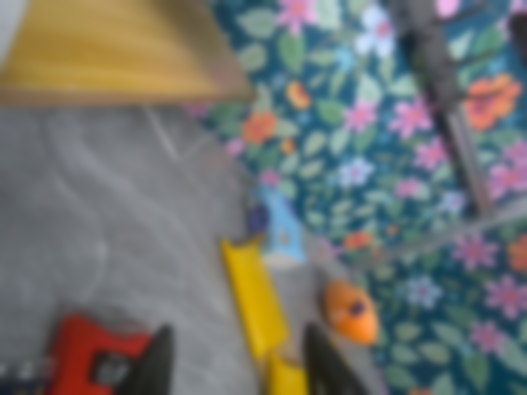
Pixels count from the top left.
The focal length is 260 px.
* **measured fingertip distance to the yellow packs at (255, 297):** 29.2 cm.
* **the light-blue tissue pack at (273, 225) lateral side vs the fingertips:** Right.
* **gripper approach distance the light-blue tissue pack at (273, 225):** 31.5 cm.
